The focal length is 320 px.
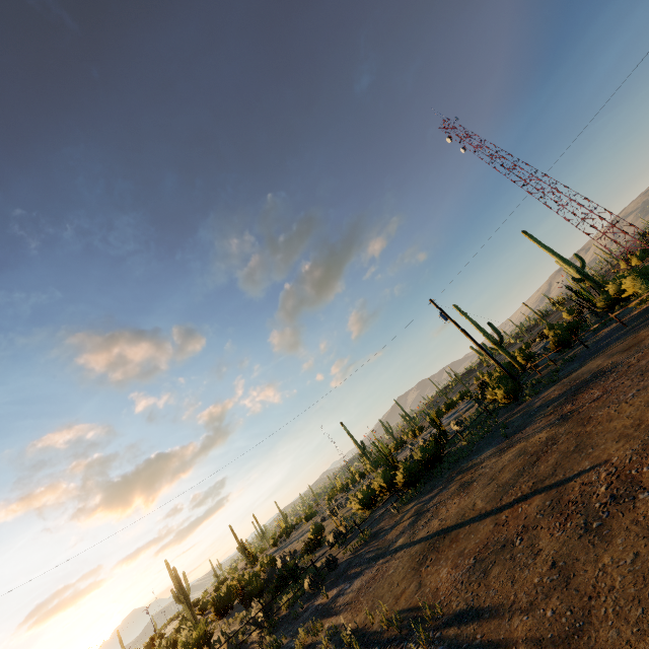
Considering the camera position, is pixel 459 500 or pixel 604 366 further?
pixel 604 366

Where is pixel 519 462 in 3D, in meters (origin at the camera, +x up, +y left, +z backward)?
(-4.34, -6.12, -10.18)

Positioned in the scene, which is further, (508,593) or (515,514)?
(515,514)

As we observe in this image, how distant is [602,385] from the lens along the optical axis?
35.9 feet

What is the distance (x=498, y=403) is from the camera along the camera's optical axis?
74.5ft

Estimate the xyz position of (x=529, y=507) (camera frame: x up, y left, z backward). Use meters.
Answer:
(-4.04, -4.53, -7.16)

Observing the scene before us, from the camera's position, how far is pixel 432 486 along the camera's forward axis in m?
16.2

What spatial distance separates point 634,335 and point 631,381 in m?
7.25

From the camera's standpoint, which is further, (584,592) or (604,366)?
(604,366)

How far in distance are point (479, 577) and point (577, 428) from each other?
555cm

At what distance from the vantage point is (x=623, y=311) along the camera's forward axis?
21.5 meters

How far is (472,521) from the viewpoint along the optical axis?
29.0 feet

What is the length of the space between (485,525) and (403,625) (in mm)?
2981

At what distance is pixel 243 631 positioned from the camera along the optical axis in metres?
16.7

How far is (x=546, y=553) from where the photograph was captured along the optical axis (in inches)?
212

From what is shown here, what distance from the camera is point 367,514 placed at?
2178 cm

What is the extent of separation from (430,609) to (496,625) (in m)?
1.56

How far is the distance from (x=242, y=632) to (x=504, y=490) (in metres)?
16.4

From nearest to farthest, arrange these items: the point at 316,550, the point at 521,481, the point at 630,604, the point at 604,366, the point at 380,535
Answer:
the point at 630,604
the point at 521,481
the point at 604,366
the point at 380,535
the point at 316,550

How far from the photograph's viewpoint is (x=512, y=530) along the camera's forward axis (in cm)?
685

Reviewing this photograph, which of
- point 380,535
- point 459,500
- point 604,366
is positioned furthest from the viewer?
point 380,535

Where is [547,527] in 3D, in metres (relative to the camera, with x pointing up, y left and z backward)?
(-3.77, -4.13, -6.02)

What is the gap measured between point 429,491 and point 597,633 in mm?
13174
